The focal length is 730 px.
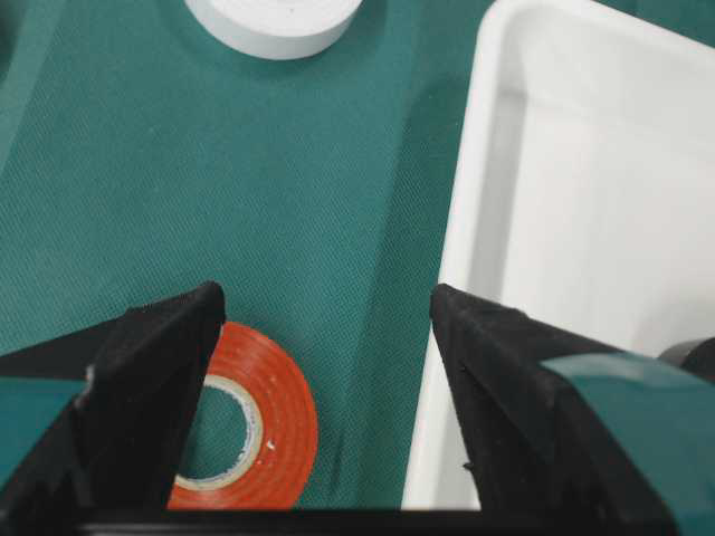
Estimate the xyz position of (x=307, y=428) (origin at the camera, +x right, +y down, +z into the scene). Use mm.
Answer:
(-15, 50, 243)

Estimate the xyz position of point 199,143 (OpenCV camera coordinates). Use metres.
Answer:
(-0.058, -0.051, 0.276)

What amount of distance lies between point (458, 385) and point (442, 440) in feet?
0.338

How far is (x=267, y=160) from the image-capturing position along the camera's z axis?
282mm

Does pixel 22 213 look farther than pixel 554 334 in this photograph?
Yes

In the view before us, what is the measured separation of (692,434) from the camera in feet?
0.262

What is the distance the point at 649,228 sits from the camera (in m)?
0.322

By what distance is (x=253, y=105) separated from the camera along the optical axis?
11.22 inches

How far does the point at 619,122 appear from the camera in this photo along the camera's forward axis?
329 mm

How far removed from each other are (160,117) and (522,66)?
5.97 inches

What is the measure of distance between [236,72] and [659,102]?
0.603ft

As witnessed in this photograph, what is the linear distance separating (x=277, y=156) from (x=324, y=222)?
0.104ft

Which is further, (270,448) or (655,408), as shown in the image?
(270,448)

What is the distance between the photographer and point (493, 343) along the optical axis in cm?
11.1

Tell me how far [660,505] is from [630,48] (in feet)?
0.852

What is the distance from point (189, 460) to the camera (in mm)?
249

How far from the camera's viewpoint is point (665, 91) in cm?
31.3

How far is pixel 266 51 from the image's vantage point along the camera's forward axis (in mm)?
286

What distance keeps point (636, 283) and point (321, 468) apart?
0.518ft

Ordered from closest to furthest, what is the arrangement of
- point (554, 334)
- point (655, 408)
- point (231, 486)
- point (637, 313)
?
1. point (655, 408)
2. point (554, 334)
3. point (231, 486)
4. point (637, 313)

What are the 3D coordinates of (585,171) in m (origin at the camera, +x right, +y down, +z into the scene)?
(0.102, -0.047, 0.319)

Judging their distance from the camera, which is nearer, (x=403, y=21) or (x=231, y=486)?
(x=231, y=486)

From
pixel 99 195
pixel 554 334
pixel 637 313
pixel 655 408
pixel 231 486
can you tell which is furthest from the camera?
pixel 637 313
